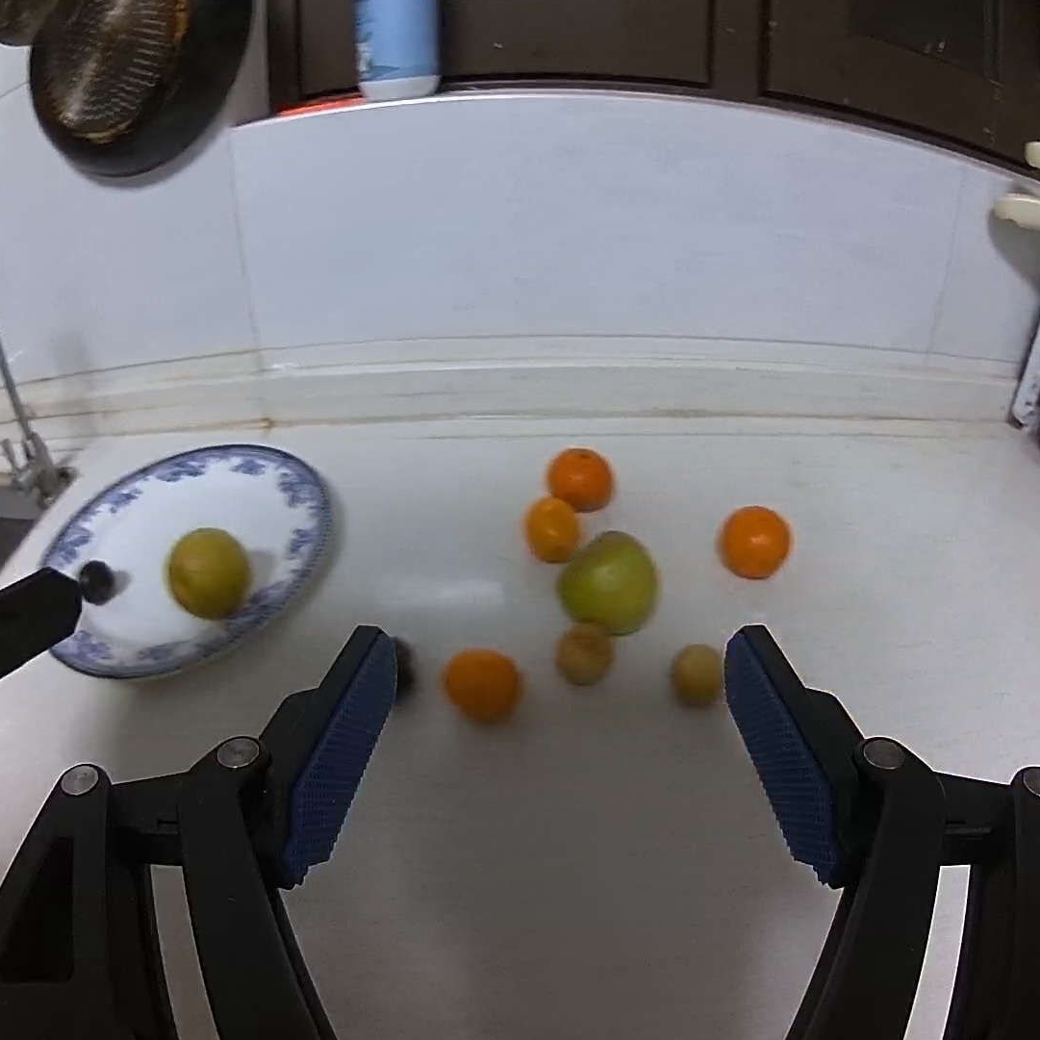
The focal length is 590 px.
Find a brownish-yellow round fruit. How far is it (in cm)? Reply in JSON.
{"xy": [586, 651], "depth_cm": 25.1}
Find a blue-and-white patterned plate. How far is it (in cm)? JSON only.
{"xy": [260, 494], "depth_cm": 36.6}
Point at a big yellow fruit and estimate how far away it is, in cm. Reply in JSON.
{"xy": [206, 565], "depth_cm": 26.1}
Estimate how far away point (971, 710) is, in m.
0.232
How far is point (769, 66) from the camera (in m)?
0.382
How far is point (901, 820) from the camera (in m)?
0.057
